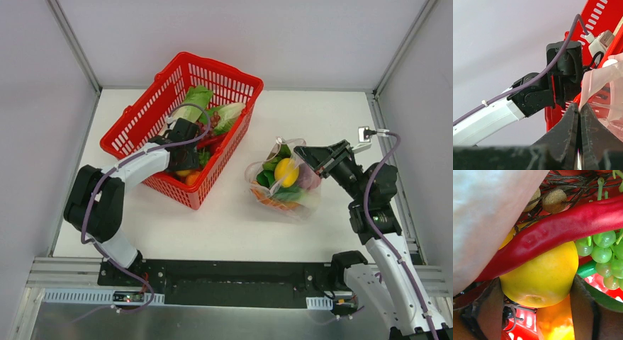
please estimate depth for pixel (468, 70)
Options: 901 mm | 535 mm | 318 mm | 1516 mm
901 mm
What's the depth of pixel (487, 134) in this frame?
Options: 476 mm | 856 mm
476 mm
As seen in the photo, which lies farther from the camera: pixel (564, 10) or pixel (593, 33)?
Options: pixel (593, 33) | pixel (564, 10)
pixel (564, 10)
